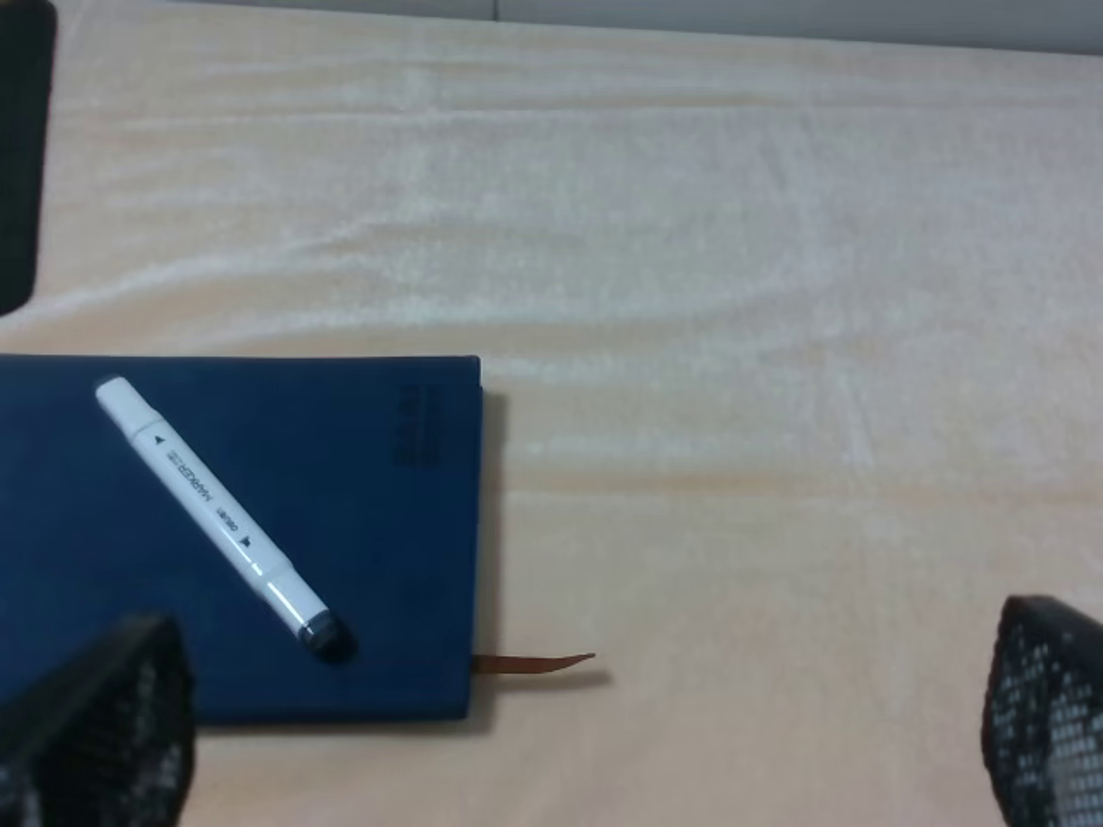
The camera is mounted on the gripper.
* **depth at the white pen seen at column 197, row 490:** 0.39m
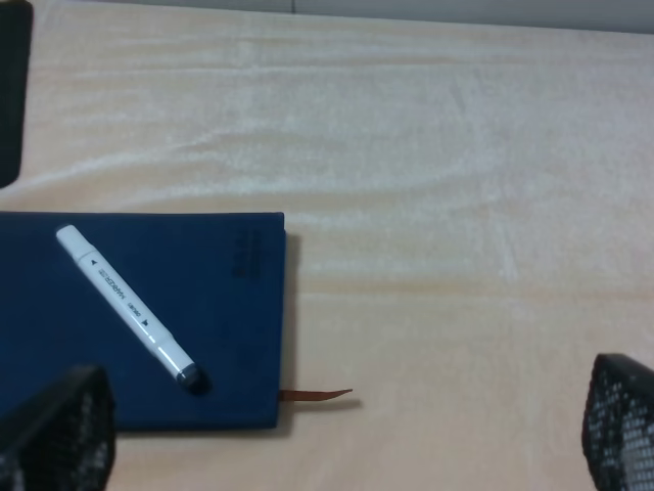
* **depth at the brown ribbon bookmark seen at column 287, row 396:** 0.37m
